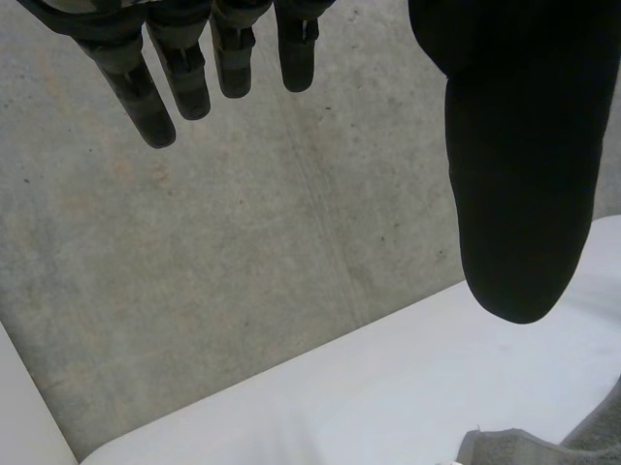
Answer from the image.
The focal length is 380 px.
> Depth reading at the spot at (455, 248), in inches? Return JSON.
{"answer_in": 31.8}
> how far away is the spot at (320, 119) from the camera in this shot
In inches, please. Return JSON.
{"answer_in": 27.9}
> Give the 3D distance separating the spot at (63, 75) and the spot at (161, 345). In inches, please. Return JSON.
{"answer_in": 18.9}
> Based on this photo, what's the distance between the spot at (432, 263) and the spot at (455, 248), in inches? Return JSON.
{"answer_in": 2.5}
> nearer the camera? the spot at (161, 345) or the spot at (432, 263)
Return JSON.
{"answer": "spot at (161, 345)"}
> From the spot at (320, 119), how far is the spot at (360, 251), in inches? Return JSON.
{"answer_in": 10.4}
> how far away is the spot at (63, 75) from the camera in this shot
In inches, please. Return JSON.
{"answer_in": 23.7}
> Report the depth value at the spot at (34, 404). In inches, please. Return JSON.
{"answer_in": 24.1}
